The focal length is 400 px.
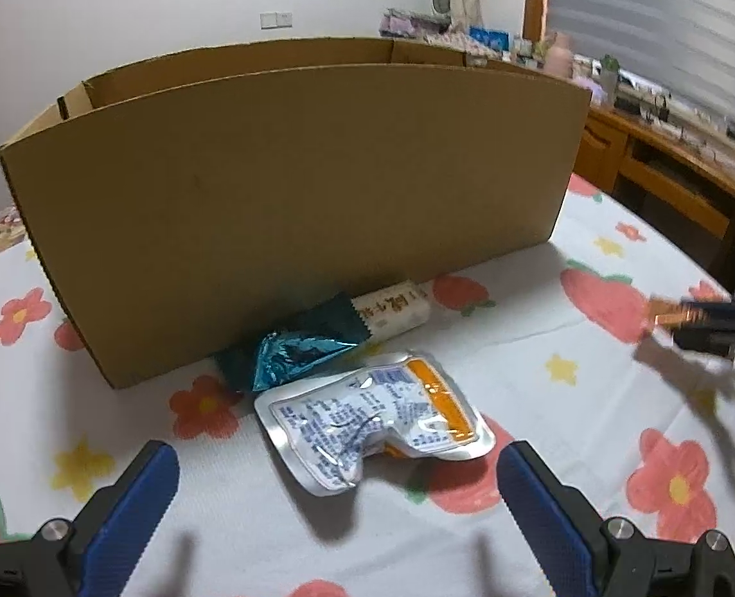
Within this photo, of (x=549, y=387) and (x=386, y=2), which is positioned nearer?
(x=549, y=387)

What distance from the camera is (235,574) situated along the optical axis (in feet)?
0.337

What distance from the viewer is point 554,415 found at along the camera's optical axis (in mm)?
162

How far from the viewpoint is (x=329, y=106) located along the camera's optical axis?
0.129m

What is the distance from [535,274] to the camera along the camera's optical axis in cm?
24.6

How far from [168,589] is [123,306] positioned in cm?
10.8

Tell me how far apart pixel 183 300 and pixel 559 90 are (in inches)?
8.78

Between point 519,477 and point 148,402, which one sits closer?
point 519,477

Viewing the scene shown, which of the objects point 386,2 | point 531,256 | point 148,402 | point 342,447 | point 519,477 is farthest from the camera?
point 386,2

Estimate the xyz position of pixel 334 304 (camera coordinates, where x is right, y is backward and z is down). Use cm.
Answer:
(-1.6, -18.7, 0.3)

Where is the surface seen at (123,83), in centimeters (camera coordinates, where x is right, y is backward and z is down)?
(-19.5, -24.4, -18.4)

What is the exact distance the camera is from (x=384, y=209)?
0.175m

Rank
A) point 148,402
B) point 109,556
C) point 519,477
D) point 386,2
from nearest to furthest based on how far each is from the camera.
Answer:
1. point 109,556
2. point 519,477
3. point 148,402
4. point 386,2

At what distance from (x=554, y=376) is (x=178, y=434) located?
177 mm

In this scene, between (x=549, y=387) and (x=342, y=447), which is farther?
(x=549, y=387)

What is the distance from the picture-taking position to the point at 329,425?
13.6 centimetres

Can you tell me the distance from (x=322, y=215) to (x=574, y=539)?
14.2cm

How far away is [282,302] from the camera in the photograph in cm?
17.9

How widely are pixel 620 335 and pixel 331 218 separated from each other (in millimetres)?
185

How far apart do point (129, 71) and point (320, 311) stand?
26.7 cm

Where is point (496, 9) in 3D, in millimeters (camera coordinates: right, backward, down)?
(708, -1605, -1545)

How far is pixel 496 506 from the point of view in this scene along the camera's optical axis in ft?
0.421

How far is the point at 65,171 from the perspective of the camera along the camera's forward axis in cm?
9.2
